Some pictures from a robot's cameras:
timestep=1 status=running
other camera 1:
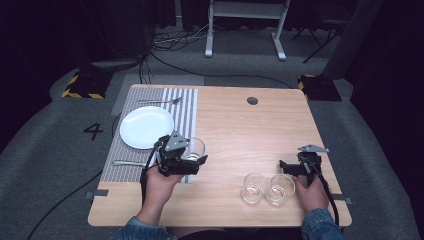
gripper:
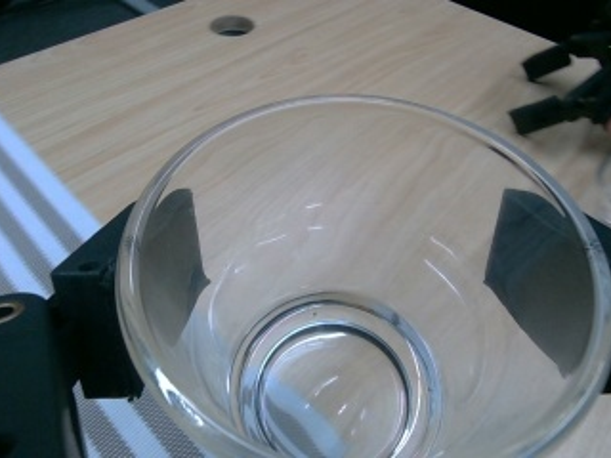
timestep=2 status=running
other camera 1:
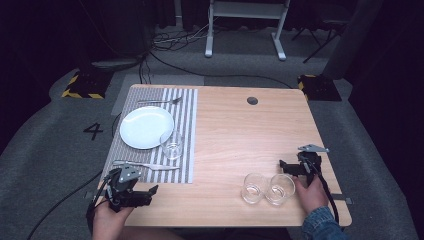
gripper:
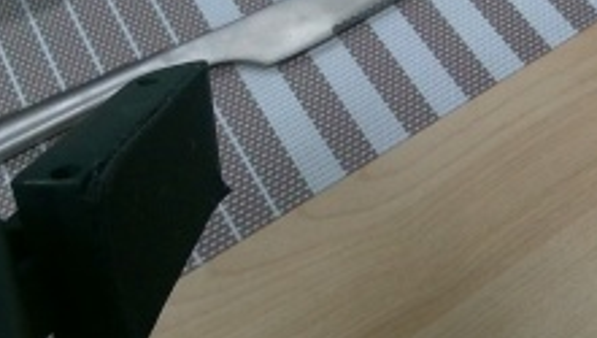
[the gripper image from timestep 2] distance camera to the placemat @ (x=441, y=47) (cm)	18.8
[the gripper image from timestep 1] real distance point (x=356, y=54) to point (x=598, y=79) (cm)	22.5
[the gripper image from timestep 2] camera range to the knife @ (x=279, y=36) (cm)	19.5
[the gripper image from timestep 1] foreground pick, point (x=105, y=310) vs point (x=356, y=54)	point (x=105, y=310)
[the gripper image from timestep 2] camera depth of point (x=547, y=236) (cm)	16.4
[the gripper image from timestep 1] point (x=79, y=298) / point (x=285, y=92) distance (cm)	34.6
